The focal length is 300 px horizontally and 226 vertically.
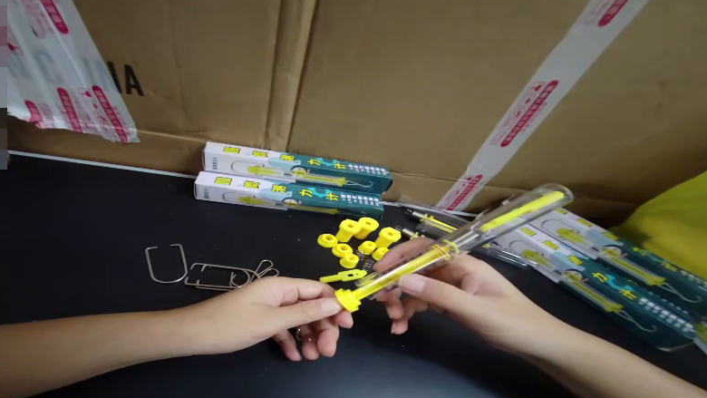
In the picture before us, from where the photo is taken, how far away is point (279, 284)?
7.37 inches

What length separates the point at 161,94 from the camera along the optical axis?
0.304m

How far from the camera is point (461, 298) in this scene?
18.0 cm

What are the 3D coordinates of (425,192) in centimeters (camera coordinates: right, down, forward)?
(9.6, -0.7, 44.8)

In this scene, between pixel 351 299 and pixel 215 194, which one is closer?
pixel 351 299

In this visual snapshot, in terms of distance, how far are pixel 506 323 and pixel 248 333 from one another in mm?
157

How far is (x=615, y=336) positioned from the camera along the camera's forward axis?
35.5 centimetres

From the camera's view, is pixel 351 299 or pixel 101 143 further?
pixel 101 143

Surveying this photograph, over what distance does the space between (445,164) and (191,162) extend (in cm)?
31.8

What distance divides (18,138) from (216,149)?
0.230m

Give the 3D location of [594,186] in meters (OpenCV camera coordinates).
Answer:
(0.310, -0.013, 0.471)

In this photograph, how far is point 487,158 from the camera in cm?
41.8

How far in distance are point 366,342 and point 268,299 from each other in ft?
0.367

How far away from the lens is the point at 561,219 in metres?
0.419

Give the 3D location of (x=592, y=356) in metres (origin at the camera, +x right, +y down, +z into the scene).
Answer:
(0.145, 0.128, 0.187)

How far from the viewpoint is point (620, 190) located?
0.483m

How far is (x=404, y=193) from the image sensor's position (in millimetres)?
442

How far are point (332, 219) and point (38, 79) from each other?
343 millimetres

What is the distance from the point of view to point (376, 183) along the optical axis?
388mm

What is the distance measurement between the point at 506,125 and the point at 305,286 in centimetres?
32.6
